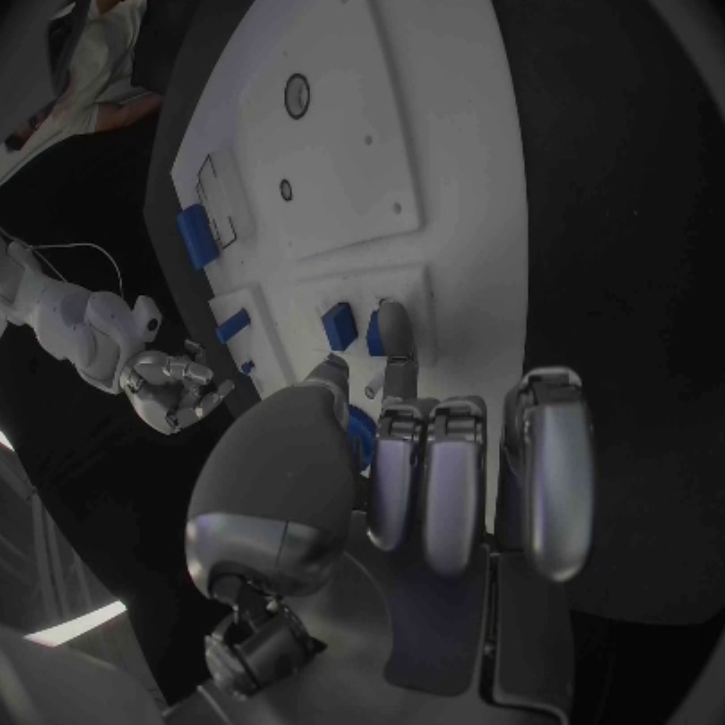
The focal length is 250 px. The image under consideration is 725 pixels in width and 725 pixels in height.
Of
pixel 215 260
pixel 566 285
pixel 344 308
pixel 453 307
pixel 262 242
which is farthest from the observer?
pixel 215 260

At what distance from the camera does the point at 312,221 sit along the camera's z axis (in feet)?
0.482

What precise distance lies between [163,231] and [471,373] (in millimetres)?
593

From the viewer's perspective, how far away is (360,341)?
17.4cm

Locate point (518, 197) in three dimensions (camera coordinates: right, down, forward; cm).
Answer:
(6.7, -5.8, 8.4)

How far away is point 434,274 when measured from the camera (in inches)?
4.97

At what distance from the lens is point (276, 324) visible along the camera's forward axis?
0.251 m

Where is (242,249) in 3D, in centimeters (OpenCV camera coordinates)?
(-12.4, -9.5, 22.5)

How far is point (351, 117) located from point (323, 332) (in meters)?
0.128

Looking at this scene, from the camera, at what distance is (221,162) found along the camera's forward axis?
0.161 m

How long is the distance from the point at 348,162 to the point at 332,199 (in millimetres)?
22

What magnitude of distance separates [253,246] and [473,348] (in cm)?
20.4

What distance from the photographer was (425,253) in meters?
0.123

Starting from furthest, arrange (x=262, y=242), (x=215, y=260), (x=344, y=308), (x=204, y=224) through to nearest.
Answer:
1. (x=215, y=260)
2. (x=204, y=224)
3. (x=262, y=242)
4. (x=344, y=308)

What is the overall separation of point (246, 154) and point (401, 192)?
0.145 meters

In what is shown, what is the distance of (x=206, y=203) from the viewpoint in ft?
0.660

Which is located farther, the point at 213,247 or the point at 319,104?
the point at 213,247

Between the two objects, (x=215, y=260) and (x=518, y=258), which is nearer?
(x=518, y=258)

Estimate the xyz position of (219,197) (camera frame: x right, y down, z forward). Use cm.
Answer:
(-12.8, -12.0, 17.8)

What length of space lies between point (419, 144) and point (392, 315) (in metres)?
0.072

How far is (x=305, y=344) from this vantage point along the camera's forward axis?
23.7cm

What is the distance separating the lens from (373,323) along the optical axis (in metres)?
0.145

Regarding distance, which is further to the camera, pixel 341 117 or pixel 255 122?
pixel 255 122
